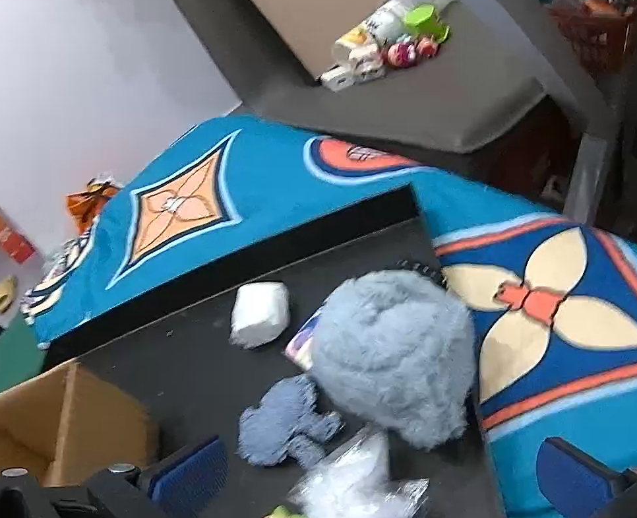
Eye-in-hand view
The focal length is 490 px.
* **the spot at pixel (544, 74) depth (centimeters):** 45.0
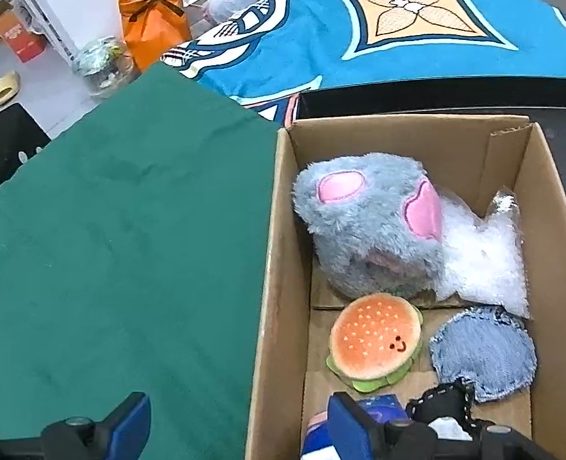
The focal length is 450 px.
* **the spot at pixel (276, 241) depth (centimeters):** 22.0
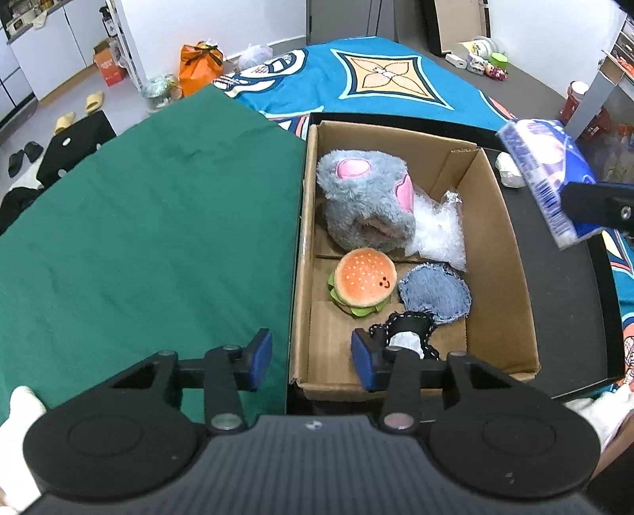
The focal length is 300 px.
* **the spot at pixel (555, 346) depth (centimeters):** 23.5
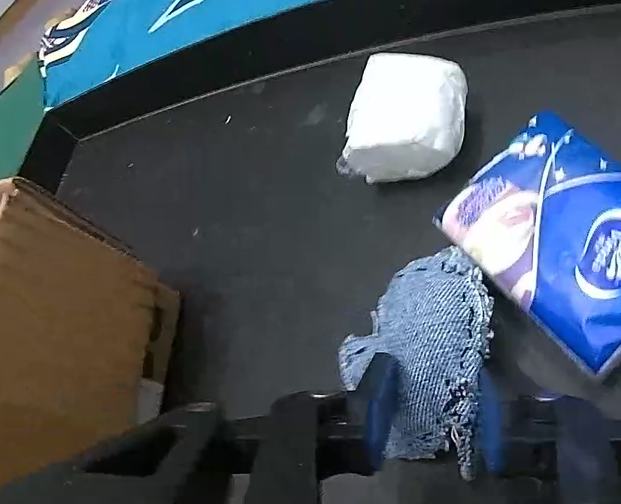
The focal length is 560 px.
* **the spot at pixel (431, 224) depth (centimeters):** 19.3
